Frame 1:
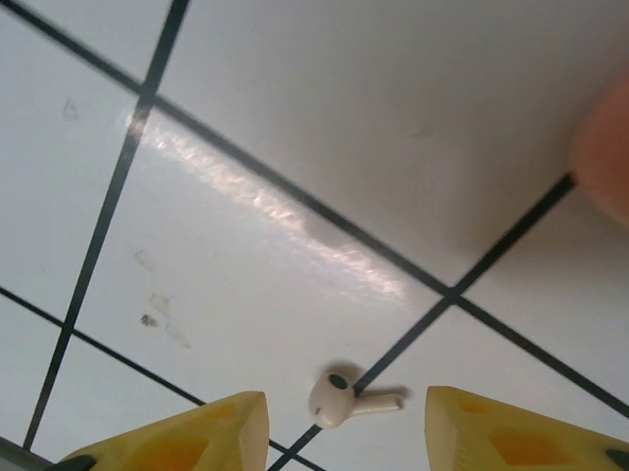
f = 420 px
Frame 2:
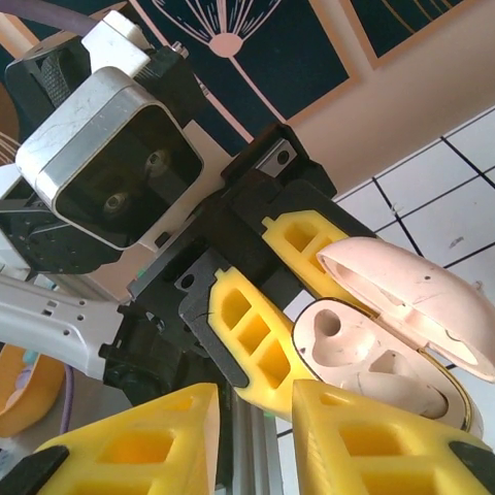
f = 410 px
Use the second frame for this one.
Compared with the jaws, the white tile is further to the right in the image.
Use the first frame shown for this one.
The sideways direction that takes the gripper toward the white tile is left.
